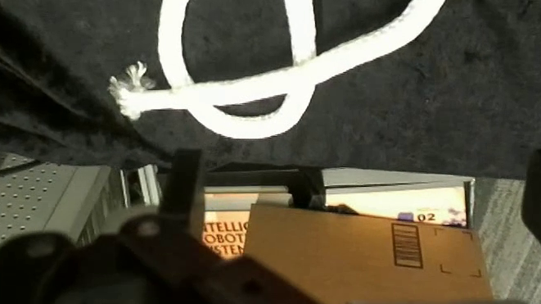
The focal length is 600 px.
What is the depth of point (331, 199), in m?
0.916
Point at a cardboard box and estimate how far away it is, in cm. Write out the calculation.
Pixel: (358, 260)
Endpoints: (244, 252), (486, 277)
Size in pixels = sqrt((486 - 244)^2 + (277 - 252)^2) = 243 px
Physical size ≈ 34.1 cm
Depth = focal length * physical size / size in pixels = 600 * 34.1 / 243 = 84.2 cm
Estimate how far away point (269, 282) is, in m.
0.092
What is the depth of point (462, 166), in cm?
38.8
